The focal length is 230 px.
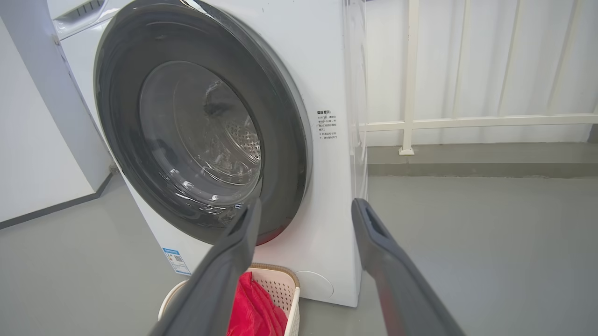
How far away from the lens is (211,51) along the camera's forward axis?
0.331m

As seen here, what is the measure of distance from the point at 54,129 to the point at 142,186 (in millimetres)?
1196

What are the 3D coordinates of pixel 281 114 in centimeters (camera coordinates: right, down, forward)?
(-2.4, -7.3, 32.2)

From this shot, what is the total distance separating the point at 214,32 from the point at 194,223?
38.9 cm

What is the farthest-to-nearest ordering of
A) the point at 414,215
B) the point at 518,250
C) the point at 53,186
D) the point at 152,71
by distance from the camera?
1. the point at 53,186
2. the point at 414,215
3. the point at 518,250
4. the point at 152,71

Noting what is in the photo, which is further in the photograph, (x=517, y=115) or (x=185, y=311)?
(x=517, y=115)

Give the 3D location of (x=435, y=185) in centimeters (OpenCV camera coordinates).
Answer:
(57.2, 8.0, 94.8)

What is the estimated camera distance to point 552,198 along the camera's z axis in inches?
29.78

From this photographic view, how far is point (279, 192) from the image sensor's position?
0.381 m

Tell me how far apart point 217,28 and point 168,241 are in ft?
1.853

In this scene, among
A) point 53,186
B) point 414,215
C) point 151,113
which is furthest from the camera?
point 53,186

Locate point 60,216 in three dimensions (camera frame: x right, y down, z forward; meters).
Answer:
(-1.375, 0.291, 1.252)

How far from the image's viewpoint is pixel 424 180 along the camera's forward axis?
985 mm

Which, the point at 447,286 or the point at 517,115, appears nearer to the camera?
the point at 447,286

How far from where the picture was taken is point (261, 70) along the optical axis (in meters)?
0.307

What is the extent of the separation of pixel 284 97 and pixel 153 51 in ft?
0.799

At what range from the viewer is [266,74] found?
0.307 metres

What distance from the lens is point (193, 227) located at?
513mm

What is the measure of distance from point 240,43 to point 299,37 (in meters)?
0.081

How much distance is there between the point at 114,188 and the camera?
140.3 cm

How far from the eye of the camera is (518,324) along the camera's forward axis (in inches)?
16.34

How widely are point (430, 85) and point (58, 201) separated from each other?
2.084m

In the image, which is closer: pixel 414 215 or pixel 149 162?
pixel 149 162
